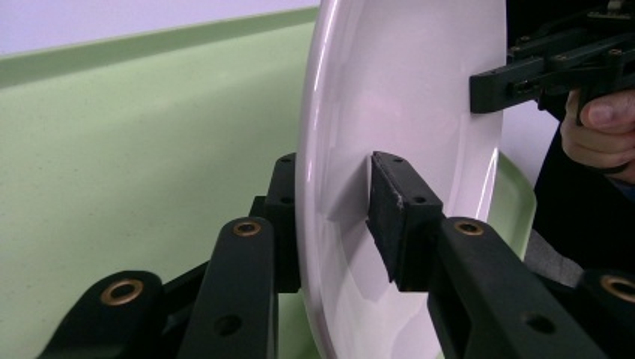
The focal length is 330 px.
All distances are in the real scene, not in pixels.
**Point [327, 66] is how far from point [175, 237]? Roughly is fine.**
Looks like 112 mm.

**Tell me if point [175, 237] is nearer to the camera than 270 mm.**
Yep.

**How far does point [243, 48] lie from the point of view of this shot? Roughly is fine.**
Close to 239 mm.

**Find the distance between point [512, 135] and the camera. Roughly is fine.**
I'd estimate 368 mm.

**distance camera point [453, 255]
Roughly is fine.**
Depth: 67 mm.

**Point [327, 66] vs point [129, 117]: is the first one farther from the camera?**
Nope.

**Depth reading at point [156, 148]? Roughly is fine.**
165 mm, roughly.

